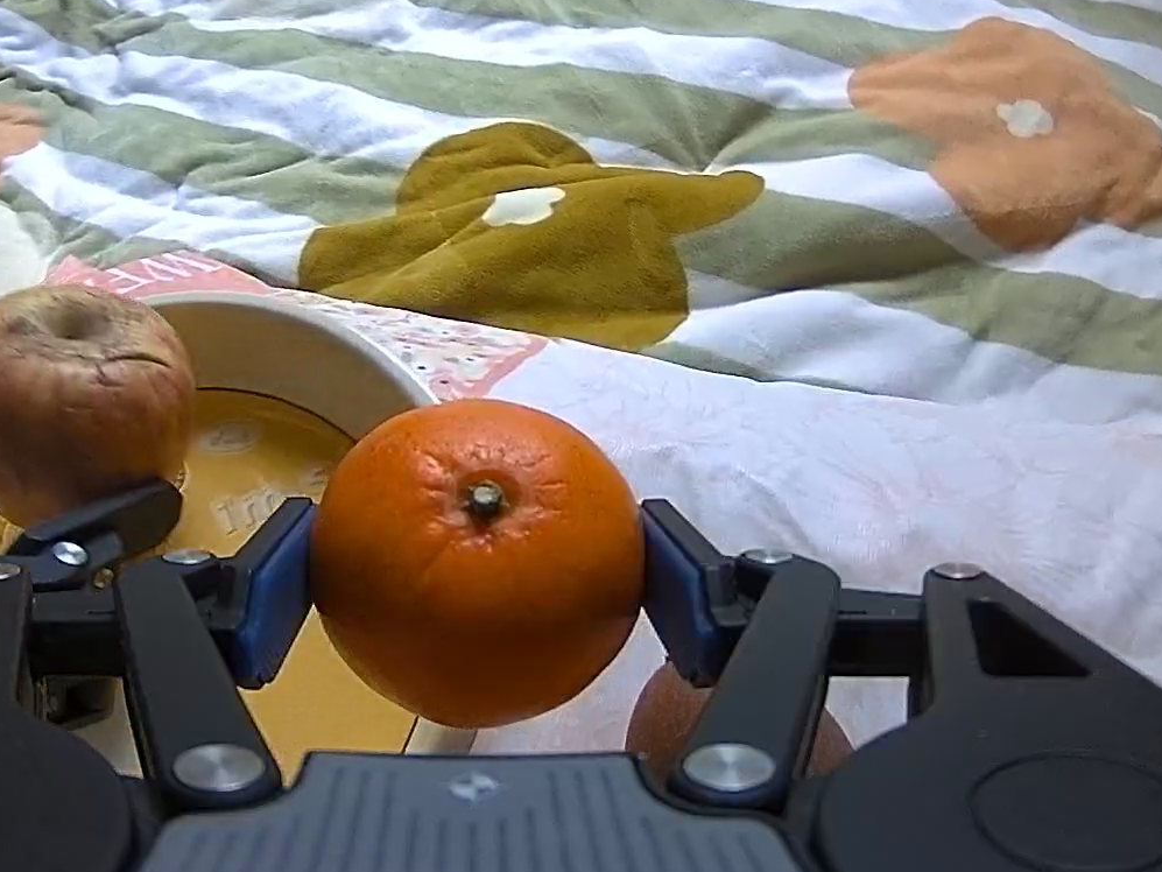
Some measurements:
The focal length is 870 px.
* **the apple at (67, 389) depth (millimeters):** 193
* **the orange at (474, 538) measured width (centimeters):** 4.8
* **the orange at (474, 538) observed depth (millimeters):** 113
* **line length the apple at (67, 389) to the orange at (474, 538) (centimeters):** 12.7
